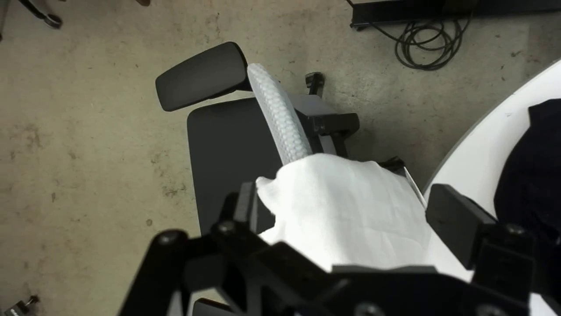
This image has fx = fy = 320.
### distance camera pixel (59, 98)
Round it.
around 160 cm

### Pixel (362, 47) further away than pixel (70, 88)?
no

### Estimate depth: pixel (458, 228). Round it.
around 14 cm

### What's the depth to pixel (111, 224)? Round it.
around 157 cm

### Depth reading at pixel (186, 189)? Round it.
around 142 cm

### From where this photo was taken, how far away is pixel (203, 207)? Round it.
around 95 cm

### Distance from pixel (362, 47) to pixel (458, 228)? Round it.
around 112 cm

### Give me the direct distance from pixel (186, 189) to pixel (70, 88). Round it.
around 79 cm

